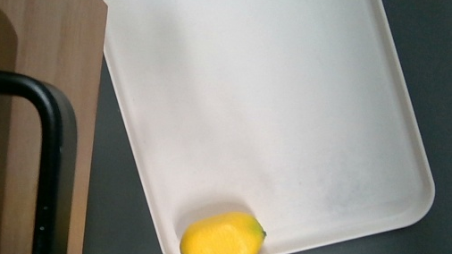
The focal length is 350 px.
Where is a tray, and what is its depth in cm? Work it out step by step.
Location: (263, 96)
Edge pixels: (125, 123), (393, 46)
Size in the image = sqrt((393 - 125)^2 + (123 - 46)^2) = 279 px
True size ≈ 27.0 cm
Depth = focal length * true size / size in the image = 350 * 27.0 / 279 = 33.9 cm
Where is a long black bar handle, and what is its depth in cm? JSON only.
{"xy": [54, 109], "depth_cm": 10.3}
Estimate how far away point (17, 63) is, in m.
0.136
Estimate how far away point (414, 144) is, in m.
0.321
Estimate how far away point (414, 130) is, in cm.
31.6
